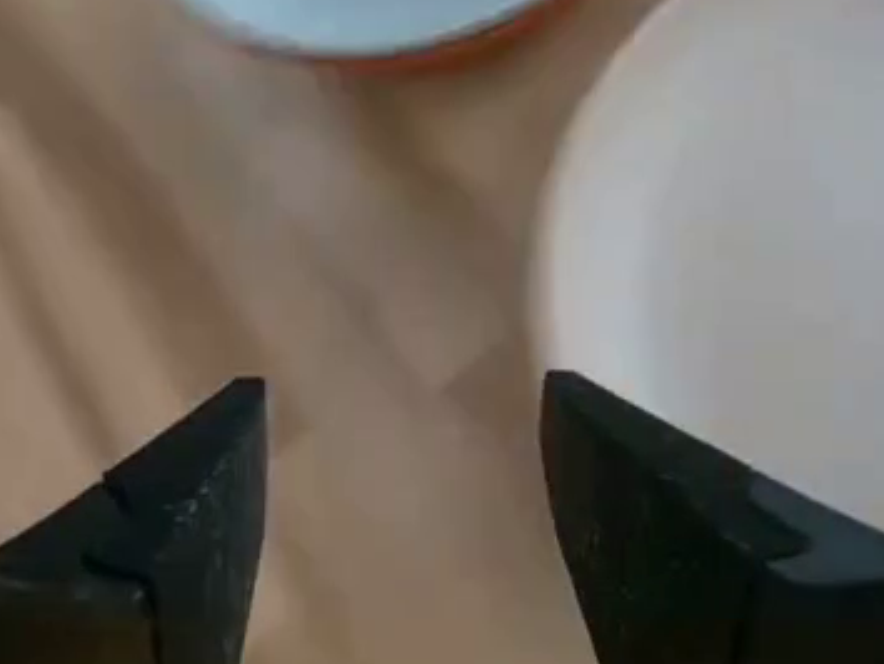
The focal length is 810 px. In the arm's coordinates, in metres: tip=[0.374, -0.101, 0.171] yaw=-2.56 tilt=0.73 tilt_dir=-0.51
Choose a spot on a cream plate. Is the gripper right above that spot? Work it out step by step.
Cream plate: at (865, 220)
Where the gripper would land: (570, 462)
Error right in the picture ≈ 0.081 m
Error up in the picture ≈ 0.053 m
Picture right, in the arm's axes = (cos(yaw), sin(yaw)) = (cos(-2.56), sin(-2.56)) = (-0.836, -0.549)
Picture up, in the arm's axes = (-sin(yaw), cos(yaw)) = (0.549, -0.836)
Move = error right × picture right + error up × picture up = 0.081 × (-0.836, -0.549) + 0.053 × (0.549, -0.836) = (-0.039, -0.089) m
Goal = tip + move = (0.374, -0.101) + (-0.039, -0.089) = (0.335, -0.190) m
Length of the move = √((-0.039)² + (-0.089)²) = 0.097 m
Lined up (within 0.02 m)? 0.097 ≥ 0.02, so no
